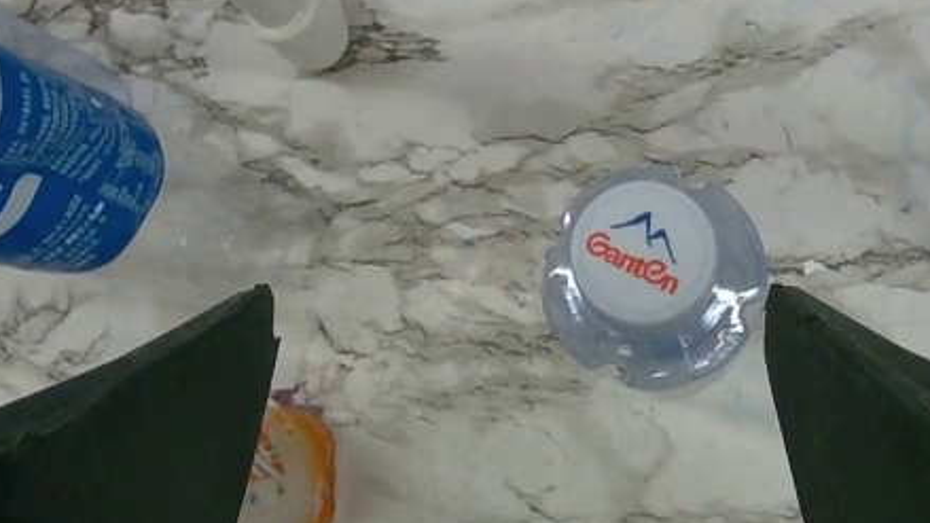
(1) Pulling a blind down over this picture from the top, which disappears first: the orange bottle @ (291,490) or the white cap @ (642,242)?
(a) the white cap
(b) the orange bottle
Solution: a
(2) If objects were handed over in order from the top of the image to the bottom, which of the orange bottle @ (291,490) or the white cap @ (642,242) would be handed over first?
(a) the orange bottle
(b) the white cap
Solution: b
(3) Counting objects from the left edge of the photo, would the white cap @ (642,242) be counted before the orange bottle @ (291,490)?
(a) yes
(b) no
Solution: b
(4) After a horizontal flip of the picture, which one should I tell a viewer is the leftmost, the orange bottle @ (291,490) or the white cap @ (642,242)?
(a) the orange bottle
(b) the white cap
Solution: b
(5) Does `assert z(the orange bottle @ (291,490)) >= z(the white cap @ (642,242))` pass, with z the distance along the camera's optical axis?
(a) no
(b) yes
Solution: b
